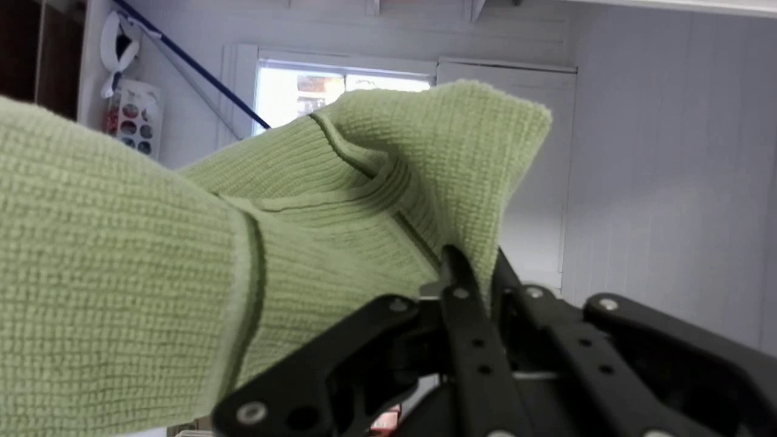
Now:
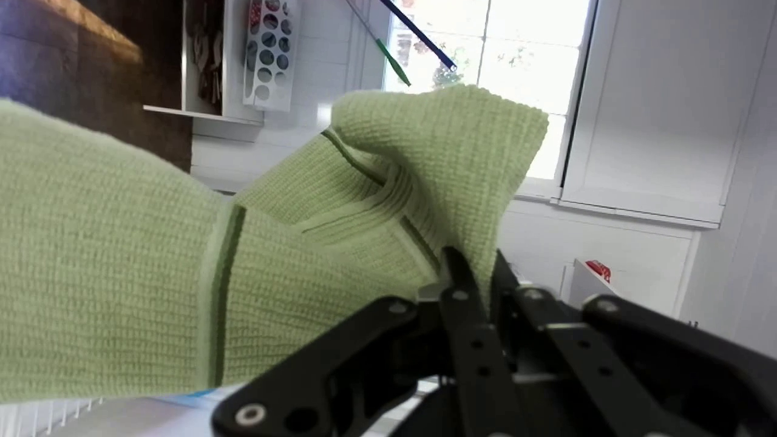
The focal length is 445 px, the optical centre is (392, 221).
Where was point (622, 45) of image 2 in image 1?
hidden
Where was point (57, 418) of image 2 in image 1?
out of view
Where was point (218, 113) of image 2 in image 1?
hidden
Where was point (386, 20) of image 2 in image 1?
[249, 123]
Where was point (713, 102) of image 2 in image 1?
[539, 183]
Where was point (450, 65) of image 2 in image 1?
hidden
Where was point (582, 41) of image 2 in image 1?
hidden
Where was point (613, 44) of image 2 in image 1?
hidden
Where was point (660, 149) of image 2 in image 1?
[503, 224]
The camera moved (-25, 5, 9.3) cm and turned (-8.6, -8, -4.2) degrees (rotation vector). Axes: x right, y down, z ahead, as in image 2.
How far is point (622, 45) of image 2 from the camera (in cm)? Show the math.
Same point in image 1: hidden, so can't triangulate
Estimated depth ≈ 146.6 cm
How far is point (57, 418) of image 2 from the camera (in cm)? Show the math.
Same point in image 1: out of view, so can't triangulate
Estimated depth ≈ 39.0 cm
